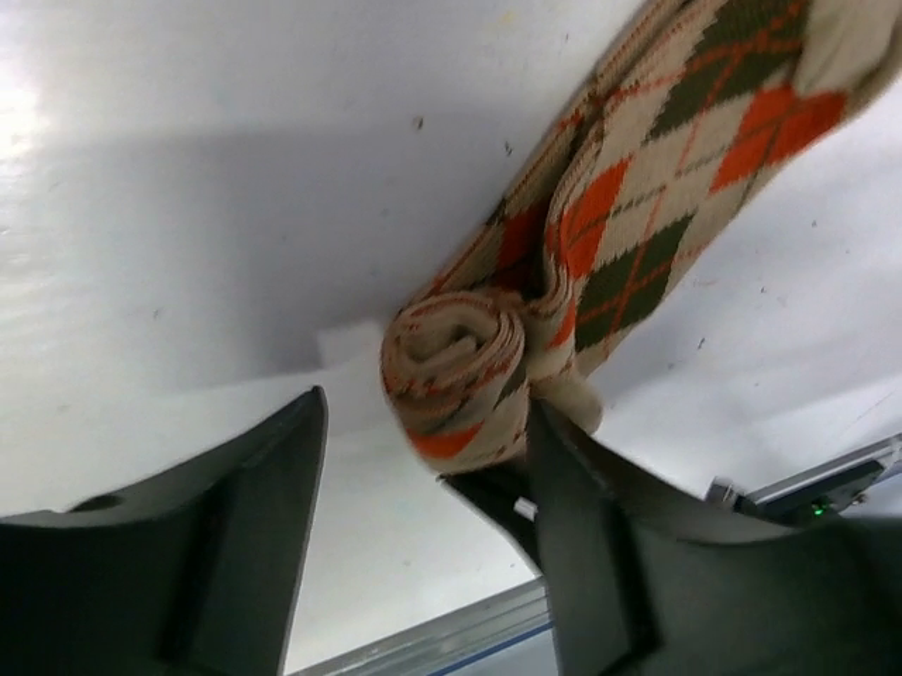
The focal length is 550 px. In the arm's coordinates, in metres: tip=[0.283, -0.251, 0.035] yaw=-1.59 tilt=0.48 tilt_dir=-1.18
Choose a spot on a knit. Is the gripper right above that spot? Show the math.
Knit: at (712, 90)
Going straight down, the gripper lands at: (424, 402)
Gap right in the picture ≈ 0.091 m
Gap up in the picture ≈ 0.067 m
Picture right, in the arm's axes = (cos(yaw), sin(yaw)) = (cos(-1.59), sin(-1.59)) = (-0.019, -1.000)
Picture up, in the arm's axes = (-sin(yaw), cos(yaw)) = (1.000, -0.019)
Move = gap right × picture right + gap up × picture up = 0.091 × (-0.019, -1.000) + 0.067 × (1.000, -0.019) = (0.065, -0.092) m
New position = tip + move = (0.283, -0.251) + (0.065, -0.092) = (0.348, -0.343) m
Distance to move = √(0.065² + (-0.092)²) = 0.113 m
Lined up (within 0.02 m)? 0.113 ≥ 0.02, so no
